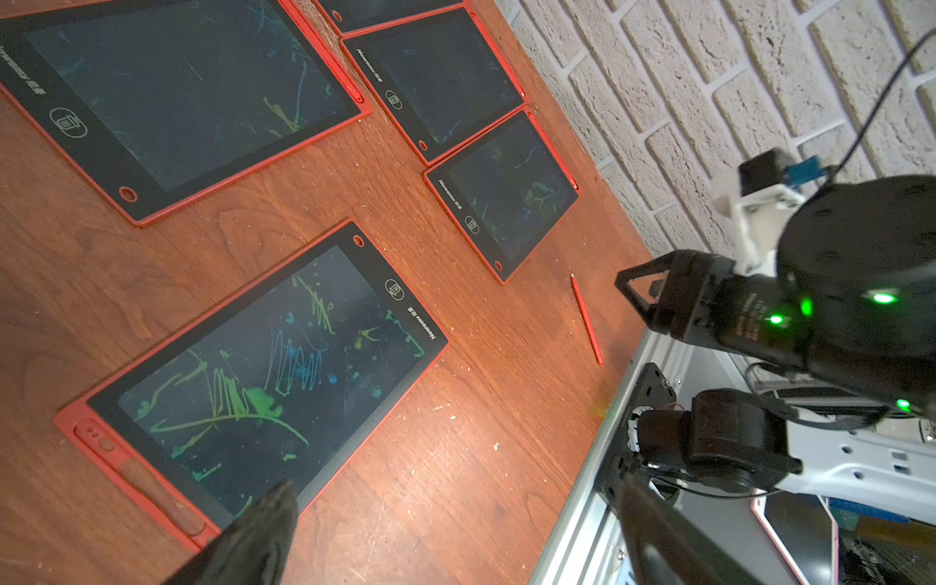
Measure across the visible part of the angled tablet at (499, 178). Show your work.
True span ≈ 13.8 cm
Opposite edges: (475, 140), (539, 241)
Span in pixels = √((539 - 475)² + (241 - 140)²) = 120 px
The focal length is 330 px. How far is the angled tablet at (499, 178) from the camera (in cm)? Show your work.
Distance from the camera = focal length × true span / span in pixels = 330 × 13.8 / 120 = 38.0 cm
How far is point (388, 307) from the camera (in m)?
0.295
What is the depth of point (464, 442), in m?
0.306
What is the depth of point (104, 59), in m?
0.231
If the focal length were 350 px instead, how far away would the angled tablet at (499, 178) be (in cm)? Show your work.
Distance from the camera = focal length × true span / span in pixels = 350 × 13.8 / 120 = 40.2 cm
